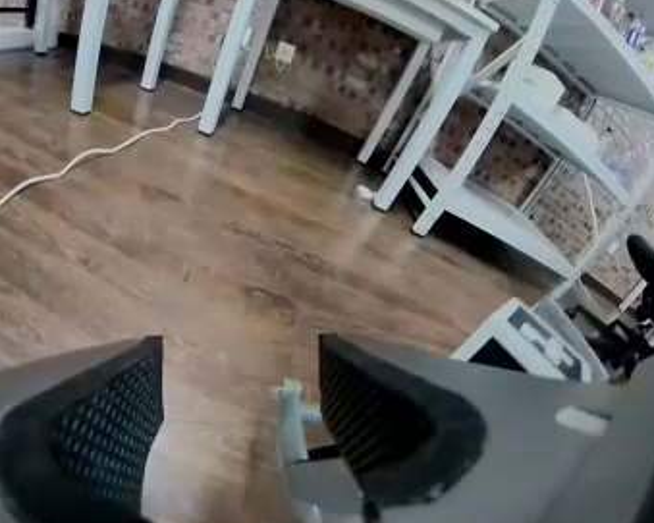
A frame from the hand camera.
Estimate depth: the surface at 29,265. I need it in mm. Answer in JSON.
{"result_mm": 299}
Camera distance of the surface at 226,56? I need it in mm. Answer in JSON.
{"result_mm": 735}
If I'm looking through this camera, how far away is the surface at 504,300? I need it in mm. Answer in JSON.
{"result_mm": 1081}
